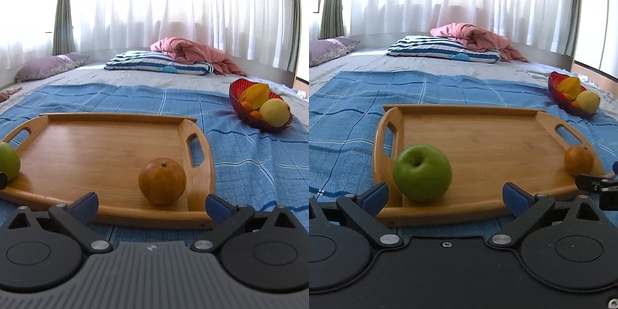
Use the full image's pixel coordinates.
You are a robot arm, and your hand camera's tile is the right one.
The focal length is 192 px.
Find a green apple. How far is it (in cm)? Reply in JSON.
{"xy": [422, 173], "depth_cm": 17.6}
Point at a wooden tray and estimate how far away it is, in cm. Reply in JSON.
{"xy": [481, 140], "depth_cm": 31.6}
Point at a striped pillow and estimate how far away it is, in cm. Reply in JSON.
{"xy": [443, 48], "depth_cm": 104.5}
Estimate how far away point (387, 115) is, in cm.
29.6
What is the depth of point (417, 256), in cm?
5.3
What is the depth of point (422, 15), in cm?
137.4
